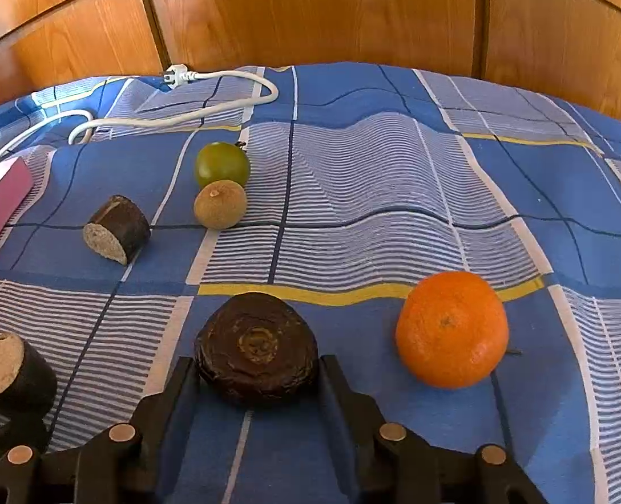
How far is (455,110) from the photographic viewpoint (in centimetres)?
27.2

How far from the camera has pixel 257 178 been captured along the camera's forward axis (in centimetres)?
20.8

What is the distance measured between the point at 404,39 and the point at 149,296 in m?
0.380

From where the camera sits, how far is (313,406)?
4.34 inches

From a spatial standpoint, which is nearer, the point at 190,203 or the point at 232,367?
the point at 232,367

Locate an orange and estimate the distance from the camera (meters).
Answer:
[452, 328], 0.101 meters

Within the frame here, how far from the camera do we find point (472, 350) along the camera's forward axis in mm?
97

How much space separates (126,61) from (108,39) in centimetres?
4.2

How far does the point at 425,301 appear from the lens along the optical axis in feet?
0.360

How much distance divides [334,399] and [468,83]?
0.366 meters

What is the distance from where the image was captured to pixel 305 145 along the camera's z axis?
0.229 metres

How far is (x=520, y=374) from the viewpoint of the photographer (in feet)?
0.360

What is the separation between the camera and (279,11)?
32.4 cm

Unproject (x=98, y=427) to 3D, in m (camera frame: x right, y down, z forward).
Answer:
(-0.076, 0.065, 0.099)

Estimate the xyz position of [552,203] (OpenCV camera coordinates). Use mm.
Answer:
(155, -32, 183)

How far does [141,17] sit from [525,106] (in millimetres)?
438

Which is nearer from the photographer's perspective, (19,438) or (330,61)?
(19,438)

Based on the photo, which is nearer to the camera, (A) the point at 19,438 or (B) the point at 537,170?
(A) the point at 19,438
